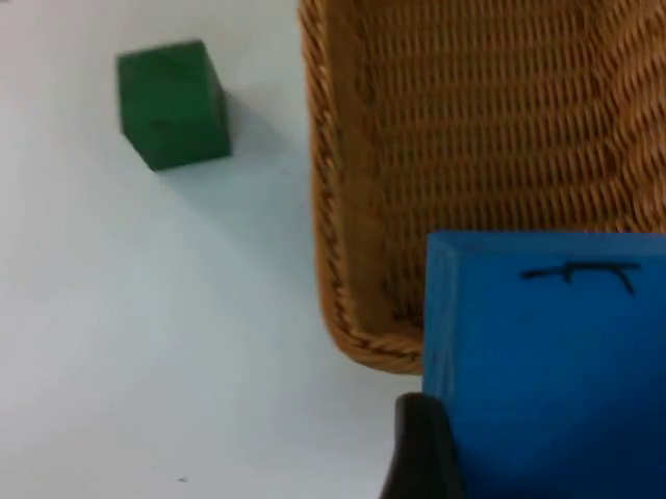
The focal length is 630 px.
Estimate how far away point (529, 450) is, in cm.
9.8
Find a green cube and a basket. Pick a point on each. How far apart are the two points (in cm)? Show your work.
Green cube: pixel (170, 90), depth ≈ 33.5 cm
Basket: pixel (465, 114), depth ≈ 36.4 cm
Difference across the image ≈ 16.2 cm
Depth difference = 36.4 − 33.5 = 2.9 cm
Straight-line distance = √(difference across the image² + depth difference²) = √(16.2² + 2.9²) = 16.5 cm
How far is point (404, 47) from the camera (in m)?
0.38
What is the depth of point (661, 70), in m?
0.33
